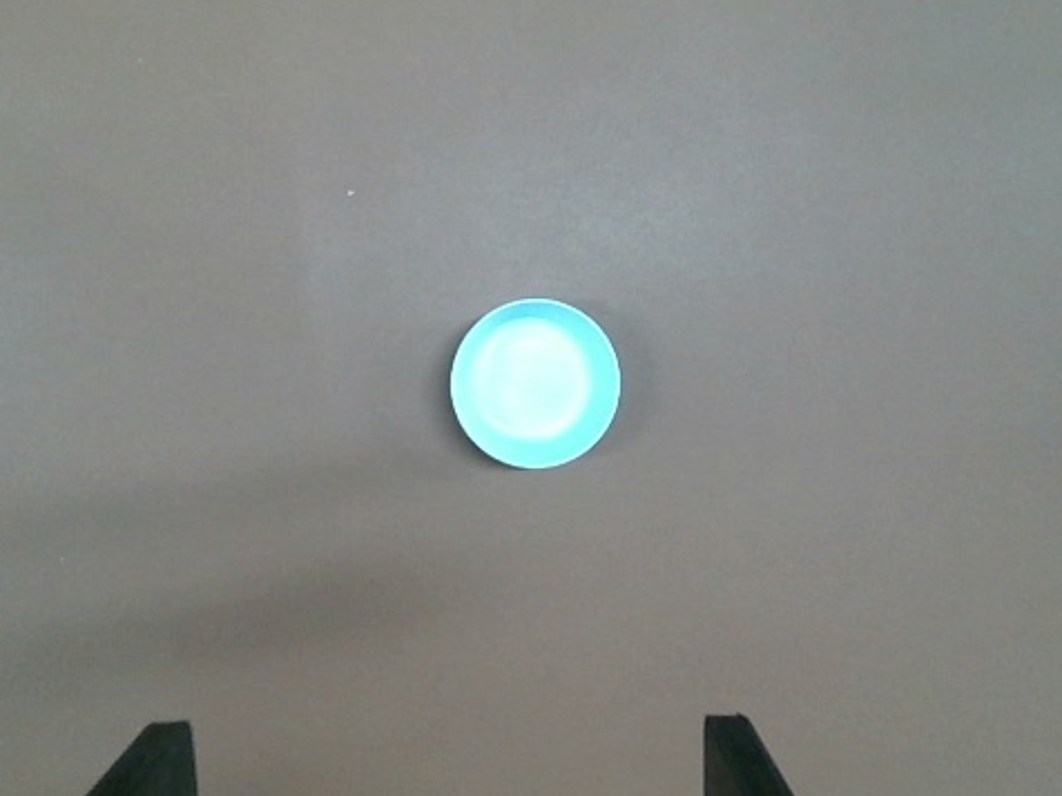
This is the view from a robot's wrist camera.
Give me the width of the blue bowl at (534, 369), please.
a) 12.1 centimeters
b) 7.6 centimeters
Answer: a)
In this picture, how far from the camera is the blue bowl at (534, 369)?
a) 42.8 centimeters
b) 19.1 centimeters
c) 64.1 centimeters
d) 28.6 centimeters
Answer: c)
